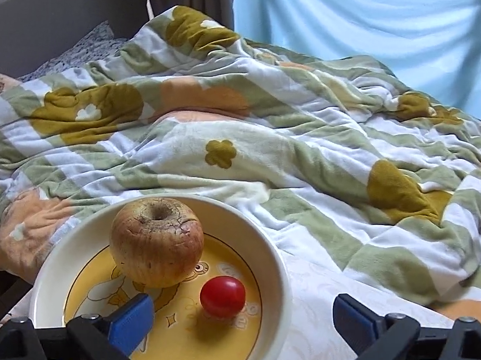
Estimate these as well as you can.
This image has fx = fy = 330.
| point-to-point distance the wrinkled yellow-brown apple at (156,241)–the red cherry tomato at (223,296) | 5.9 centimetres. |
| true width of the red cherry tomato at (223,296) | 3.3 centimetres. |
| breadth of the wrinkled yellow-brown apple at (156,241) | 6.9 centimetres. |
